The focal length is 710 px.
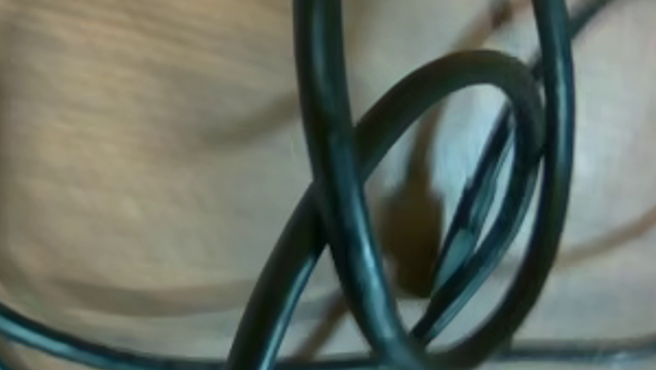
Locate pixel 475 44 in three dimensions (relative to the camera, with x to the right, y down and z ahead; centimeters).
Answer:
(3.5, -3.3, 18.2)

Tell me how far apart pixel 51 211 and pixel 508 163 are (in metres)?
0.116

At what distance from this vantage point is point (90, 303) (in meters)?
0.155

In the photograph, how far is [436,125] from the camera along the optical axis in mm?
184

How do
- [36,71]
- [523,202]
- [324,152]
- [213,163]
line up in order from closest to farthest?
[324,152] → [36,71] → [213,163] → [523,202]

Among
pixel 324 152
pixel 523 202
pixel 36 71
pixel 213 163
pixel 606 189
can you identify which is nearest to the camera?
pixel 324 152

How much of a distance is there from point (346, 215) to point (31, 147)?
74 mm

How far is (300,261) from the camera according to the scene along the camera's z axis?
100 mm

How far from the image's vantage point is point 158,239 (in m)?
0.158

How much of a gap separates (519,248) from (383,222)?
46 mm

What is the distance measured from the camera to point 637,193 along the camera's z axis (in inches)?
8.90

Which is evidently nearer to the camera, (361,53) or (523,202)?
(361,53)

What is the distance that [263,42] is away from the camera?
0.156m

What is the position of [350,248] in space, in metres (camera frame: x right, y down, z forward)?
(0.003, 0.009, 0.102)

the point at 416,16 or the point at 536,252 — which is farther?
the point at 536,252

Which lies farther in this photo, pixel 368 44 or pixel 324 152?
pixel 368 44

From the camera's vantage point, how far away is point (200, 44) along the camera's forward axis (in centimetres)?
14.9

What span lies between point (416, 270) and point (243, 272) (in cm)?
5.0

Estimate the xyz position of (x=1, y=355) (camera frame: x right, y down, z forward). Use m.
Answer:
(-0.073, 0.038, 0.148)

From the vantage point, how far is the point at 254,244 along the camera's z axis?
170 millimetres

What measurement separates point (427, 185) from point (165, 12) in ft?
0.267

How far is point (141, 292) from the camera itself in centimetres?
16.0
